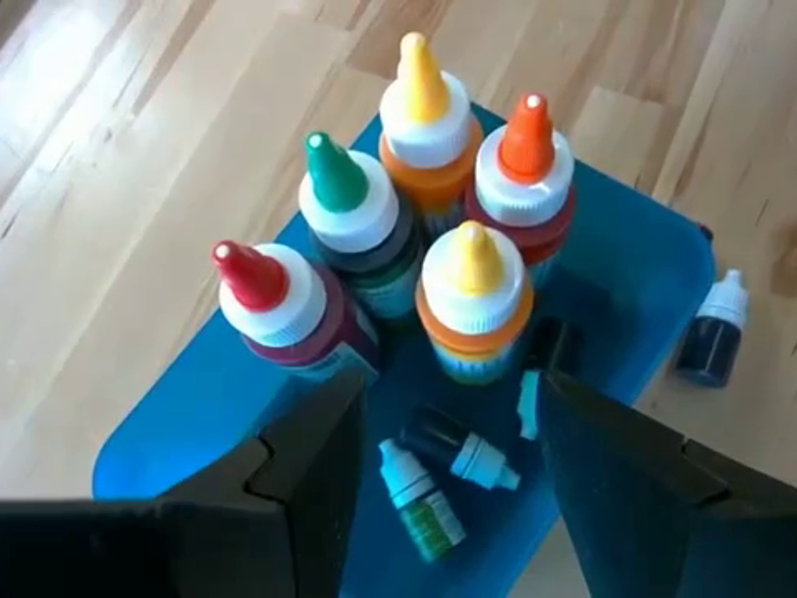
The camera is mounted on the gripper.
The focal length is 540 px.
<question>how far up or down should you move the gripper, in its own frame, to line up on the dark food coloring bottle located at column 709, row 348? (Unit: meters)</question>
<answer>The gripper should go 0.030 meters down.</answer>
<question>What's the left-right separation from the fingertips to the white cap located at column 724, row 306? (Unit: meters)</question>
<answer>Looks like 0.111 meters to the right.</answer>
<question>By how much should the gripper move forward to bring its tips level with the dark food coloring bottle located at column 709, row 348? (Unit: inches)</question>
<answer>Close to 3.6 inches.</answer>
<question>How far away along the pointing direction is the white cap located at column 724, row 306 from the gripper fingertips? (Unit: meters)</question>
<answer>Roughly 0.099 meters.</answer>
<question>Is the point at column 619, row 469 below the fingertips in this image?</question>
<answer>Yes.</answer>
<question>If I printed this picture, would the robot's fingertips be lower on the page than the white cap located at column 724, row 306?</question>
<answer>Yes.</answer>
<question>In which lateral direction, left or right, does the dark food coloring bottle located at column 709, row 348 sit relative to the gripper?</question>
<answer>Should be right.</answer>
